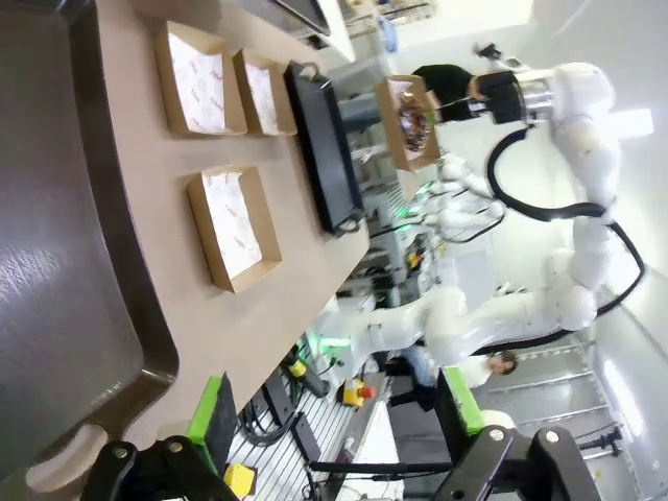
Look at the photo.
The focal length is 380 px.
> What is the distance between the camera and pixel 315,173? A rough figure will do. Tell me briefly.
About 74 centimetres.
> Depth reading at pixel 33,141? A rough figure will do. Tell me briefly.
22 centimetres, roughly.
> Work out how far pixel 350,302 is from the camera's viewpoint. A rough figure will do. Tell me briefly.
I'd say 249 centimetres.
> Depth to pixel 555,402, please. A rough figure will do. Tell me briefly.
Close to 356 centimetres.
